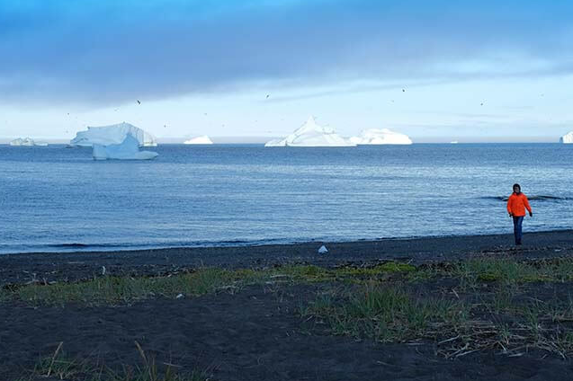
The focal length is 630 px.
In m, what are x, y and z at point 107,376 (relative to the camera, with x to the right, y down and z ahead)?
(-1.45, 1.52, 5.20)

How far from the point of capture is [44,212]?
33.8 metres

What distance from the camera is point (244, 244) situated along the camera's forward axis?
2376cm

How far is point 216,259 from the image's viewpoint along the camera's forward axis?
62.2ft

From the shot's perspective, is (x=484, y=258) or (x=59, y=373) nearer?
(x=59, y=373)

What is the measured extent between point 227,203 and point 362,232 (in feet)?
44.3

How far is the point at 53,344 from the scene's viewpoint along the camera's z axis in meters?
6.33

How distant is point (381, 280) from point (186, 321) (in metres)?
3.85

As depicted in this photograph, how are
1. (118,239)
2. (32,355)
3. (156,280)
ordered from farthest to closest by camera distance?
(118,239) → (156,280) → (32,355)

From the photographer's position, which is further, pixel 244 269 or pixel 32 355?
pixel 244 269

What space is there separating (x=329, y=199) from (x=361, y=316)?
3468 centimetres

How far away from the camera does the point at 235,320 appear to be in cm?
728

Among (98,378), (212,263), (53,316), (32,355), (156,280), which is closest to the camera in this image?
(98,378)

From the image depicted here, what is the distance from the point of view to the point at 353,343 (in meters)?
6.07

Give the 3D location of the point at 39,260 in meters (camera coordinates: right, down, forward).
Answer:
(-7.54, 2.12, 19.35)

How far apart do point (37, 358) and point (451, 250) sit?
15.5 metres

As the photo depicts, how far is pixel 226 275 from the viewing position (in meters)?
11.2

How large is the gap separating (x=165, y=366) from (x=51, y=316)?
9.59 ft

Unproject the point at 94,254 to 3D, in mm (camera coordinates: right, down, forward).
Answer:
(-6339, 2116, 20921)

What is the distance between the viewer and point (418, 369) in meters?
5.26

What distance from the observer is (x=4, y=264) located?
18.3 meters

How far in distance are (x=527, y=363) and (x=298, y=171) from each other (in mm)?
72925

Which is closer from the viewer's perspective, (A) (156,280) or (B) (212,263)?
(A) (156,280)
